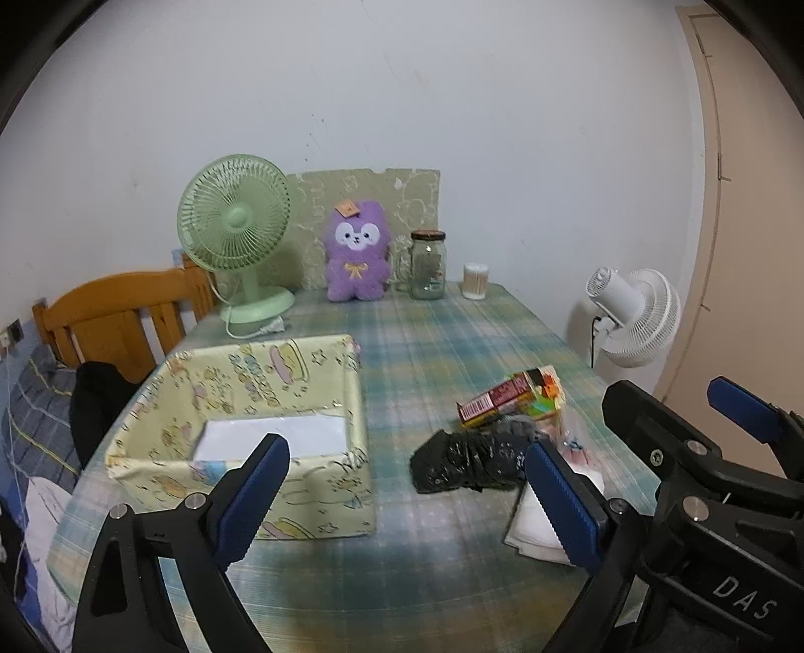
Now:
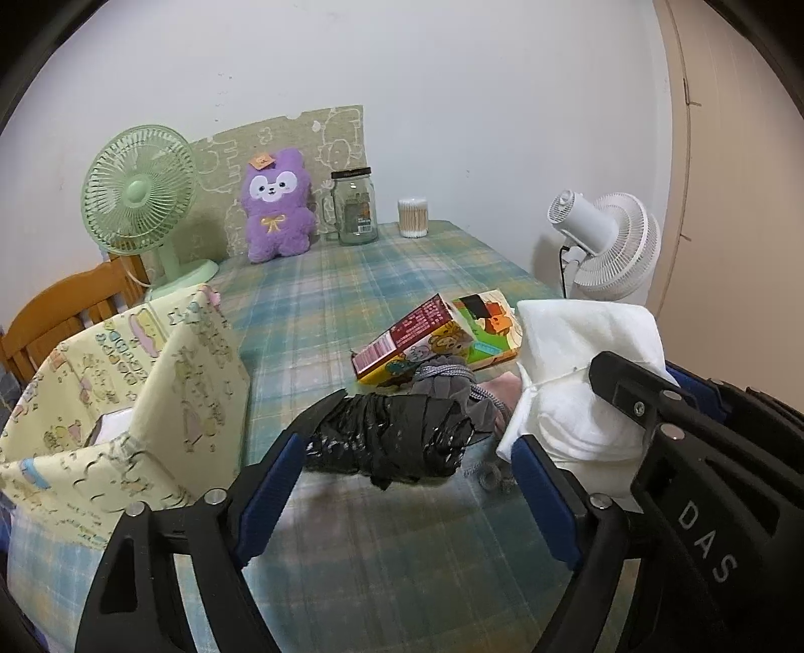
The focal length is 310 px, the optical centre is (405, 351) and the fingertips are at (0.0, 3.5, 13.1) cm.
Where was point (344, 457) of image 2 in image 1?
[458, 478]
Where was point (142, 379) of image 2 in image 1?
[268, 398]
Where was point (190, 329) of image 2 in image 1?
[358, 376]
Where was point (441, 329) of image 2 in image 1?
[524, 396]
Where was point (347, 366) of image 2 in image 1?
[440, 411]
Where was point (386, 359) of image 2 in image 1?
[486, 412]
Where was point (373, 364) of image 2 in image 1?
[476, 415]
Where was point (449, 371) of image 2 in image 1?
[521, 419]
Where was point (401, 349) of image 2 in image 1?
[496, 406]
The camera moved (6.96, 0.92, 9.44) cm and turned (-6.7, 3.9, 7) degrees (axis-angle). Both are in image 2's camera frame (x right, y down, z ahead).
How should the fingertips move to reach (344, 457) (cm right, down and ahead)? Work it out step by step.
Same point in image 1: (458, 478)
Lens distortion: too large to triangulate
Depth by eye: about 15.6 cm
Right of the camera: about -3.2 cm
Down from the camera: about 5.6 cm
Offset = (right, down, depth) - fingertips = (-3.2, 5.6, 15.6) - (0.0, 3.5, 13.1) = (-3.2, 2.1, 2.5) cm
Between the fingers? no
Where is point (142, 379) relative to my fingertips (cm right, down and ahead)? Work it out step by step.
Same point in image 1: (268, 398)
Lens distortion: too large to triangulate
Depth by eye: about 19.4 cm
Right of the camera: about -22.6 cm
Down from the camera: about 2.4 cm
Offset = (right, down, depth) - fingertips = (-22.6, 2.4, 19.4) - (0.0, 3.5, 13.1) = (-22.6, -1.1, 6.3) cm
Between the fingers? no
